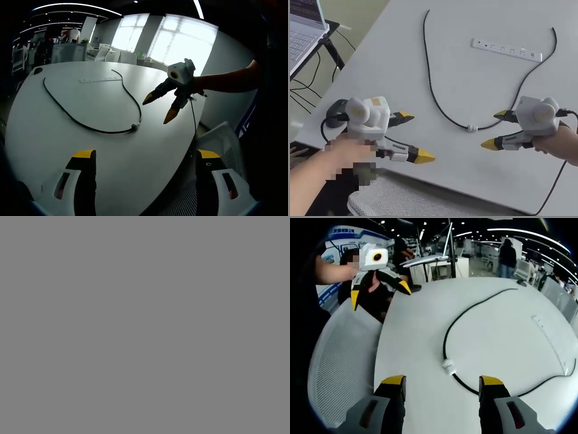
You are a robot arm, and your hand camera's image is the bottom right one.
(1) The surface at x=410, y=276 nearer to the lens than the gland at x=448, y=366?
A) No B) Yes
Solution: A
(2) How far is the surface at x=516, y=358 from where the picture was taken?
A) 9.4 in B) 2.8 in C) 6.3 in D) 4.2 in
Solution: C
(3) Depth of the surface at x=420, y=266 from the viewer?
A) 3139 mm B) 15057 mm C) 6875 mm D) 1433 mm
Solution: D
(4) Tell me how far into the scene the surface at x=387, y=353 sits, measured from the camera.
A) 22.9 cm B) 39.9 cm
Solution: A
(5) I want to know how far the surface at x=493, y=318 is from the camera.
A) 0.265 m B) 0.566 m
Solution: A
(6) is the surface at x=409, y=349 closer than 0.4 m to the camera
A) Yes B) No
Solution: A
